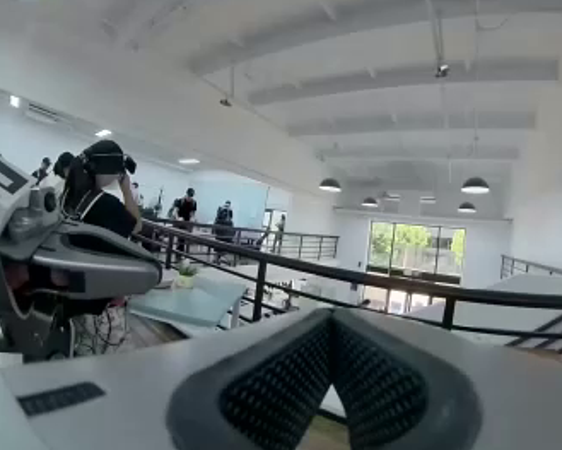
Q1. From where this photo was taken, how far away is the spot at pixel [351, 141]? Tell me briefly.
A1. 573 cm or so.

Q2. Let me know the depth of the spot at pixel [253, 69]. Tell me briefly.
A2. It's about 391 cm away.

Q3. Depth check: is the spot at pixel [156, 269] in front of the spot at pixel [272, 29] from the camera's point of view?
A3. yes

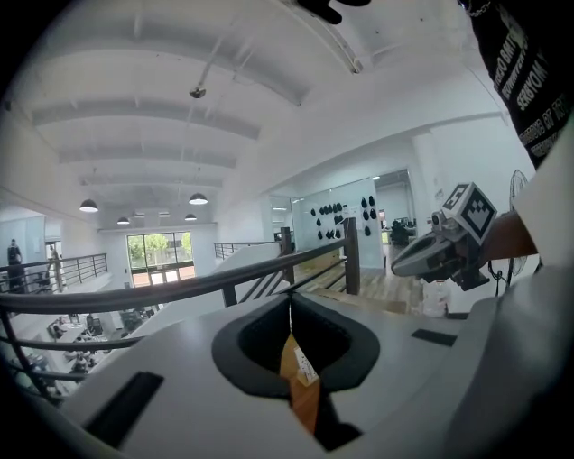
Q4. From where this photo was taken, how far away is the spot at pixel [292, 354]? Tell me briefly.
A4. 40 cm or so.

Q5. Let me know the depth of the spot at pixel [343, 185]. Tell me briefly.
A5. It's about 356 cm away.

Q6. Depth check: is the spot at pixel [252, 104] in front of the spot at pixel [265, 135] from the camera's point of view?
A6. yes

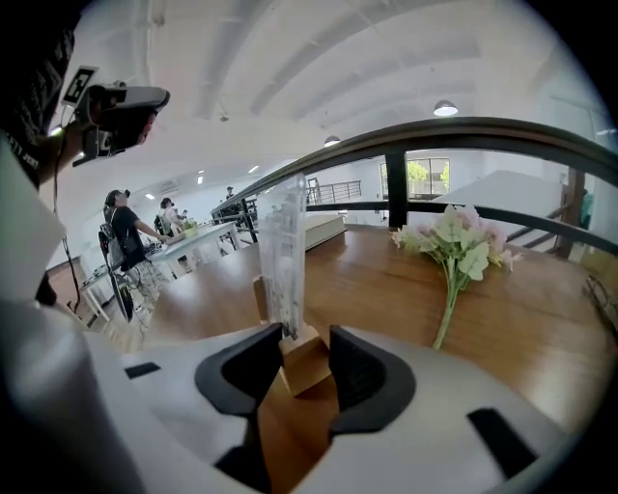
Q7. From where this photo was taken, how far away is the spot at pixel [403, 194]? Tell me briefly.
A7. 37 cm or so.

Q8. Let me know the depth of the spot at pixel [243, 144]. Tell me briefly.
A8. It's about 358 cm away.

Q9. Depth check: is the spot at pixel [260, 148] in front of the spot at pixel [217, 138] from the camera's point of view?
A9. no

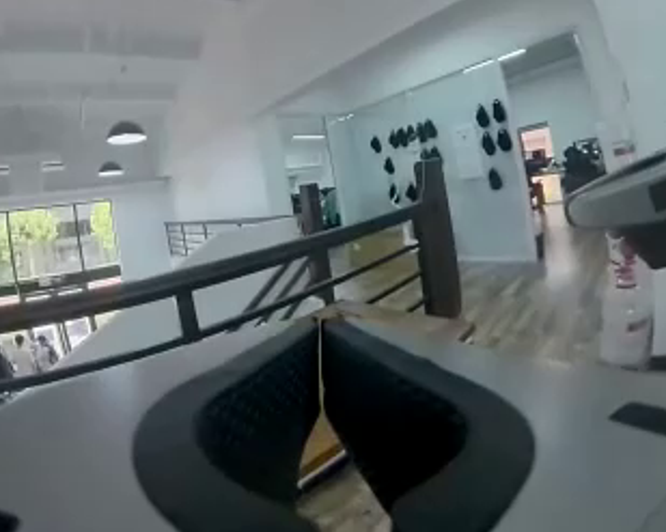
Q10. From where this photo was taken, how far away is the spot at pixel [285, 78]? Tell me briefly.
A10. 273 cm or so.

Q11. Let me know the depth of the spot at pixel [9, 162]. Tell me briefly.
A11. It's about 381 cm away.

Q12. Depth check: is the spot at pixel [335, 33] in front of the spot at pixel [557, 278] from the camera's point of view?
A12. yes

